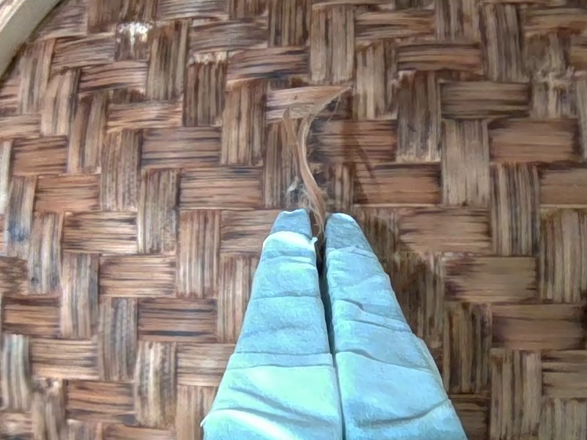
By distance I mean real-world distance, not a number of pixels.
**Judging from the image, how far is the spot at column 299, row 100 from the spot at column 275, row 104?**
They're about 0.3 inches apart.

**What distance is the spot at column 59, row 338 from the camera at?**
I'd say 7.0 inches.

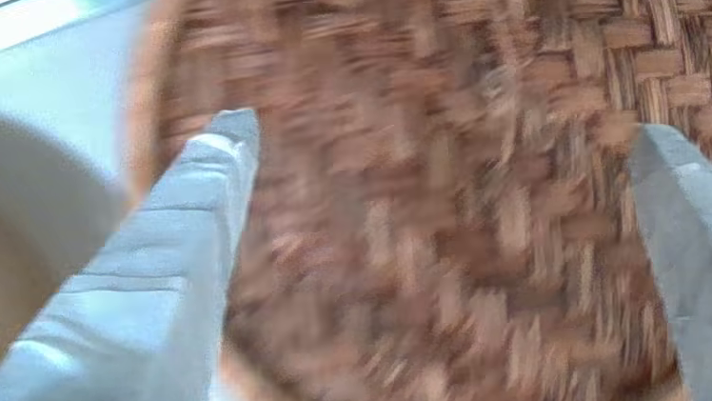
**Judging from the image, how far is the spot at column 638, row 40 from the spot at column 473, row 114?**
They're about 3.2 inches apart.

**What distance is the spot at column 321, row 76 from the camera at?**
I'd say 9.7 inches.

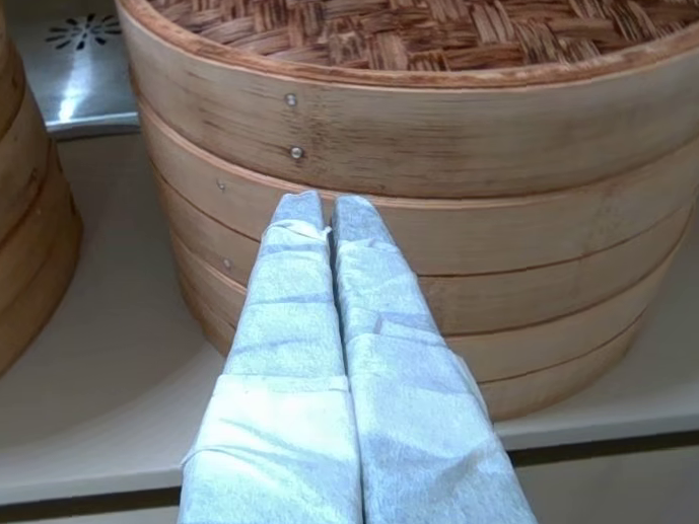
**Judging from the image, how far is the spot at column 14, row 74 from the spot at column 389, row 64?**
They're about 8.4 inches apart.

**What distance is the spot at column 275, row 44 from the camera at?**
I'd say 9.0 inches.

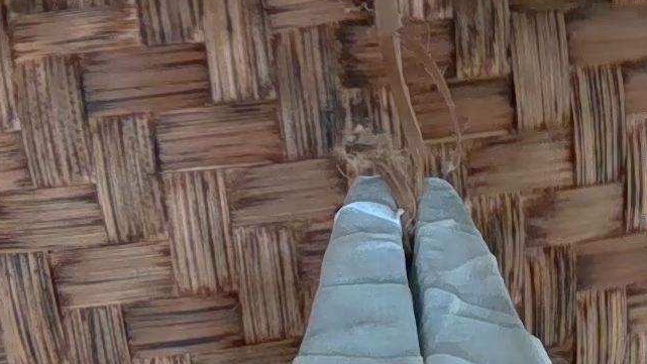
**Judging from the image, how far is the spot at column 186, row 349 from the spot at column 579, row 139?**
They're about 4.6 inches apart.

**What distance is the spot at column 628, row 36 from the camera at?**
I'd say 6.7 inches.

